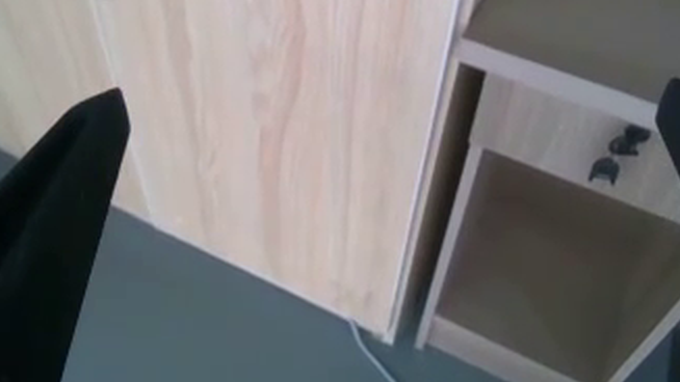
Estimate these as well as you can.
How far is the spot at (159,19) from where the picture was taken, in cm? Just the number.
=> 74.7
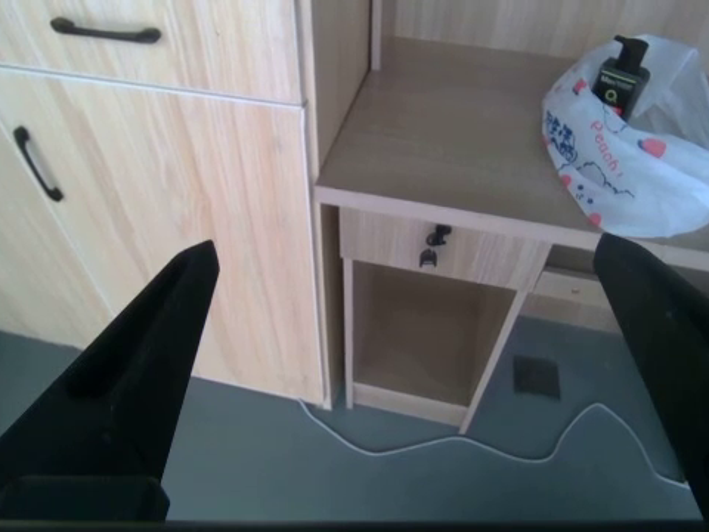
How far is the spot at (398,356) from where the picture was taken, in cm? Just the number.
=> 106.3
